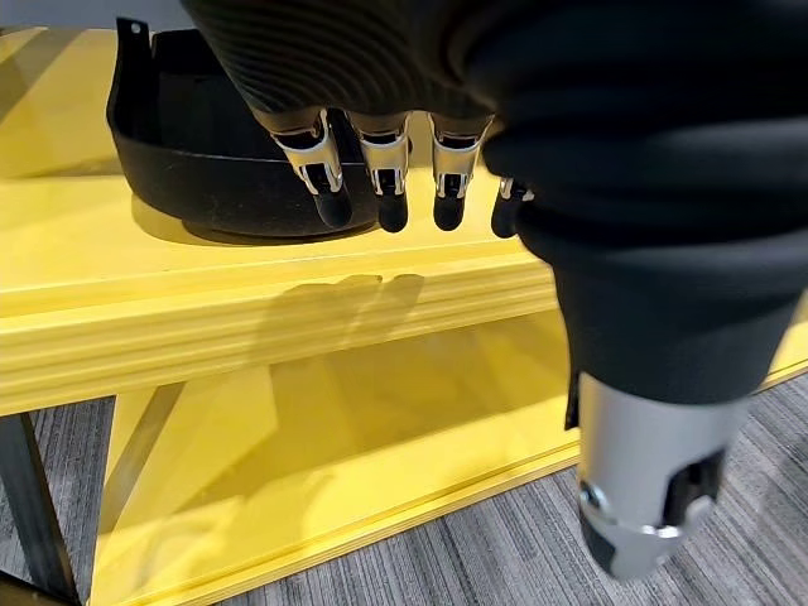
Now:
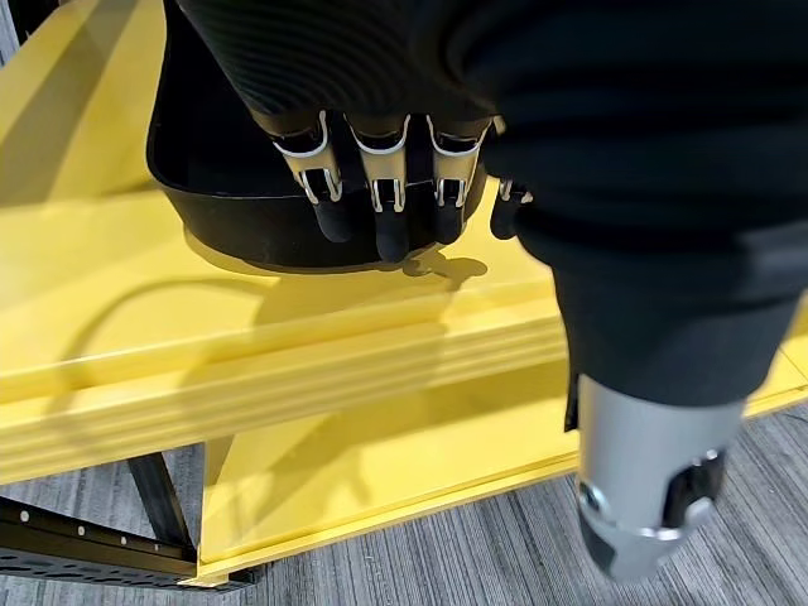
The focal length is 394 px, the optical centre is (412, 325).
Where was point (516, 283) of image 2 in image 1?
[405, 248]
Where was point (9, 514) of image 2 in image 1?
out of view
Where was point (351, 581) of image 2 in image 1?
out of view
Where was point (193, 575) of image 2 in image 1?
out of view
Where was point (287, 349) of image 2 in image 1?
[193, 293]
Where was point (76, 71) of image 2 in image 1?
[3, 85]
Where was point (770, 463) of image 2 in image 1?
hidden
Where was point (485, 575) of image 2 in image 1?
out of view
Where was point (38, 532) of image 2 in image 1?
out of view
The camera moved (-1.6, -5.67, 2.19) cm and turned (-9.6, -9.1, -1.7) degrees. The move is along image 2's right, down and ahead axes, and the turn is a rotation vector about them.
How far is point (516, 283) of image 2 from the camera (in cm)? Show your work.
In image 1: (405, 248)
Lens distortion: small
With the camera's turn undone = (405, 248) rotated by (9.6, 9.1, 1.7) degrees = (473, 176)
Shift in y = 176 − 283 = -107 px
Pixels from centre = 176 − 325 = -149 px
Depth = (focal length × move down − pixels from centre × move ahead) ÷ shift = (394 × (-5.67) − (-149) × 2.19) ÷ (-107) = (-2233.98 − (-326.31)) ÷ (-107) = -1907.67 ÷ (-107) = 17.8 cm
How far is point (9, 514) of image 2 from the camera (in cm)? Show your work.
In image 1: out of view, so can't triangulate
Depth ≈ 22.9 cm
